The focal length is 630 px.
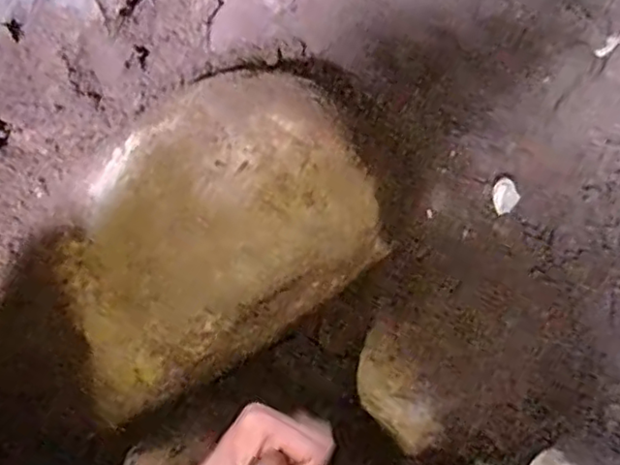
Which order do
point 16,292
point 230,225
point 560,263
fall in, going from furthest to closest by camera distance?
point 16,292
point 560,263
point 230,225

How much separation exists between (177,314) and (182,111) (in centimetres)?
16.6

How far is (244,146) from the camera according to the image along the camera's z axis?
479mm

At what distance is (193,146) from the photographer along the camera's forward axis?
0.493 metres

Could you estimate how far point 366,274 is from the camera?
0.569 meters

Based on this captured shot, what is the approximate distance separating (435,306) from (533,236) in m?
0.107

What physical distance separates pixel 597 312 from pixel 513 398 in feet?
0.302

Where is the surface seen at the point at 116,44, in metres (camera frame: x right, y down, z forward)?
(-0.164, -0.160, 0.524)

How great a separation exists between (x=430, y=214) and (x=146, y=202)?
249mm

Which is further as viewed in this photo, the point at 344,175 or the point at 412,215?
the point at 412,215

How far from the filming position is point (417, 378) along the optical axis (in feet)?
1.662

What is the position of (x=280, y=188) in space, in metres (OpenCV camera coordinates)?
(-0.022, -0.032, 0.460)

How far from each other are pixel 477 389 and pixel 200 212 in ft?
0.848

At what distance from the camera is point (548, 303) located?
1.679 feet

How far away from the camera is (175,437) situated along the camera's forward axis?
57.1 cm

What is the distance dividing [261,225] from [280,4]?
21.2 centimetres

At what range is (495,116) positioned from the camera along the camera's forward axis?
1.814ft

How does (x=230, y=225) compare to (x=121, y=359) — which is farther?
(x=121, y=359)

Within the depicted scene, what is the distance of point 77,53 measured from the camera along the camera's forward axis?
51.8cm

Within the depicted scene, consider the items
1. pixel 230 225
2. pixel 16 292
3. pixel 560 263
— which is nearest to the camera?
pixel 230 225

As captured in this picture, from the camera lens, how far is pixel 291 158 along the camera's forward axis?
46.7 centimetres

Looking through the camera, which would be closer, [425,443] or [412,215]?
[425,443]

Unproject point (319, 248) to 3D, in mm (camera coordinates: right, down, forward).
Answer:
(7, 12, 475)
